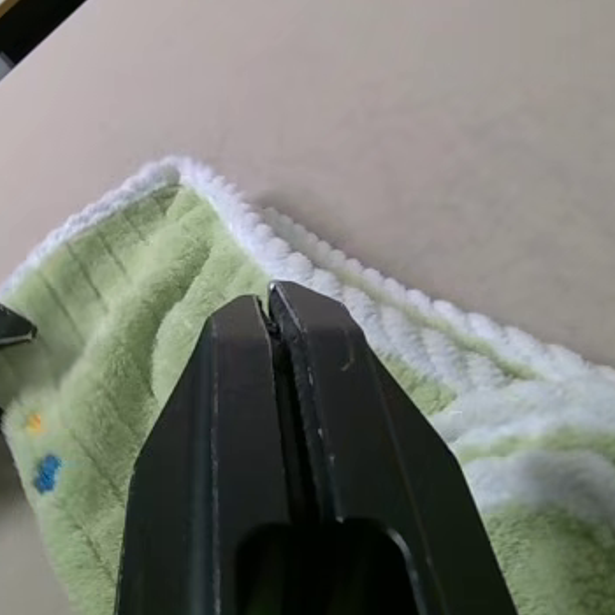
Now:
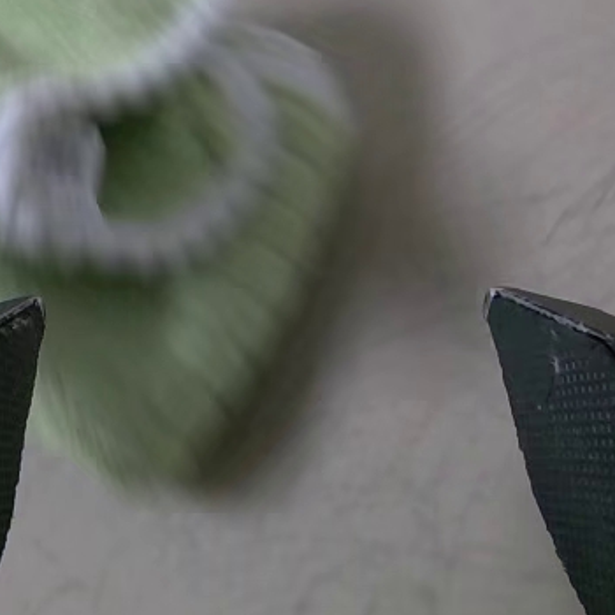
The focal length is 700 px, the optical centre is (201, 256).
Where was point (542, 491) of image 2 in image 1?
on the gripper
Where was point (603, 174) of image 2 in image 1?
out of view
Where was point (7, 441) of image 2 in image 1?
on the gripper
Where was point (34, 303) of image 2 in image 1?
on the gripper
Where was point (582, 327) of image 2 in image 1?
on the gripper
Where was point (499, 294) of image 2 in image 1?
on the gripper
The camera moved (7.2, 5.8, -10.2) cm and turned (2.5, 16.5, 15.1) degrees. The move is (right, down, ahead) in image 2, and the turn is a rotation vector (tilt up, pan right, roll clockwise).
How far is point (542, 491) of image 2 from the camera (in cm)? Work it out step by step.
Match in image 1: it moves with the camera, so can't triangulate
Depth ≈ 8.7 cm
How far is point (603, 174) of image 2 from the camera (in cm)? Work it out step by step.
Match in image 1: out of view, so can't triangulate
Depth ≈ 15.0 cm
